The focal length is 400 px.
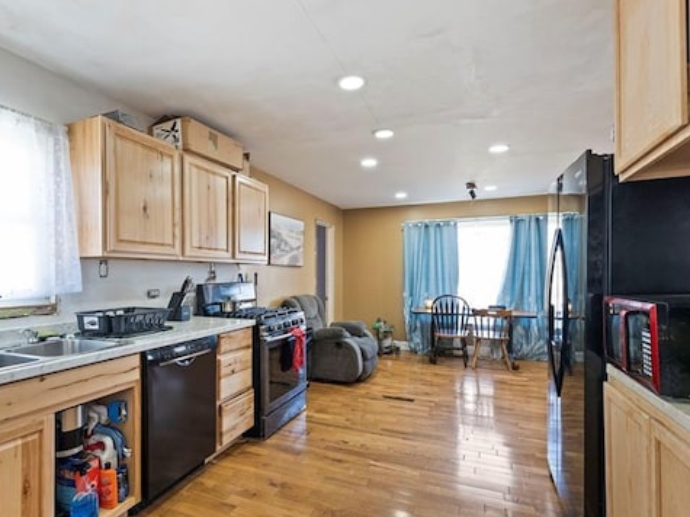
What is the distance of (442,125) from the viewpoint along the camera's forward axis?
321 cm

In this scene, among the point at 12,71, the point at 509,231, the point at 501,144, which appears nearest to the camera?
the point at 12,71

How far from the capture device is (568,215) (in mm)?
2121

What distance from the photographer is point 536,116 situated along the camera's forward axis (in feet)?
10.1

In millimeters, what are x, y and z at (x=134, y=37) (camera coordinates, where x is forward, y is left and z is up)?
(1845, 1024, 1068)

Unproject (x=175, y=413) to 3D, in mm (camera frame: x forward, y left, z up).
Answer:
(2080, 954, -862)

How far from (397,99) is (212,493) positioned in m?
2.67

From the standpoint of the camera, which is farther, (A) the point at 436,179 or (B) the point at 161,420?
(A) the point at 436,179

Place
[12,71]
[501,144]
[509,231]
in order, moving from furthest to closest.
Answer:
[509,231]
[501,144]
[12,71]

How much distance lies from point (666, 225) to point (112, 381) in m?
2.44

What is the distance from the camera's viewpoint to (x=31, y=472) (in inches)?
53.4

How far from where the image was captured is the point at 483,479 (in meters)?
2.46

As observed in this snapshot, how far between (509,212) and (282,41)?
16.4ft

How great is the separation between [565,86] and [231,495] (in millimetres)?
3111

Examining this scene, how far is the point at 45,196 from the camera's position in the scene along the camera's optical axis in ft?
6.57

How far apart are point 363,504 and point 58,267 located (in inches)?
83.2

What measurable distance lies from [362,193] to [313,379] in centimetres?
266

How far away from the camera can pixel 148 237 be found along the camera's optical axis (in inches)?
93.0

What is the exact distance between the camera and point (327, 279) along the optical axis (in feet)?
21.4

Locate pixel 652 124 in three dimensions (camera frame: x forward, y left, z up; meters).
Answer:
(1.40, -0.96, 0.42)

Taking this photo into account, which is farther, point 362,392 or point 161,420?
point 362,392

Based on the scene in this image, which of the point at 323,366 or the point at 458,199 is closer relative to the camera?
the point at 323,366

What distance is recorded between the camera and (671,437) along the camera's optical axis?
3.99 feet
